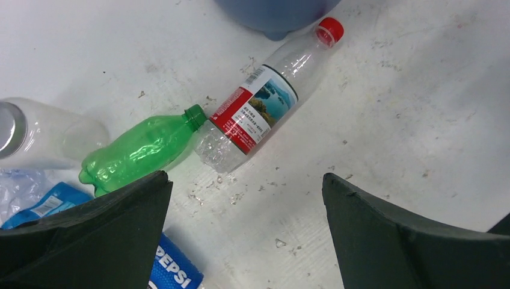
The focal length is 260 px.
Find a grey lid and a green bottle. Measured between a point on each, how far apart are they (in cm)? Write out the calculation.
Grey lid: pixel (13, 120), depth ≈ 23.0 cm
Green bottle: pixel (151, 144), depth ≈ 29.9 cm
Gap in the image plane ≈ 9.9 cm
Depth gap = 29.9 - 23.0 = 6.9 cm
Total distance = √(gap in the image plane² + depth gap²) = √(9.9² + 6.9²) = 12.1 cm
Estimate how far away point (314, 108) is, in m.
0.344
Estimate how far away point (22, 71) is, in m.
0.369
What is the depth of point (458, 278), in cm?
5.3
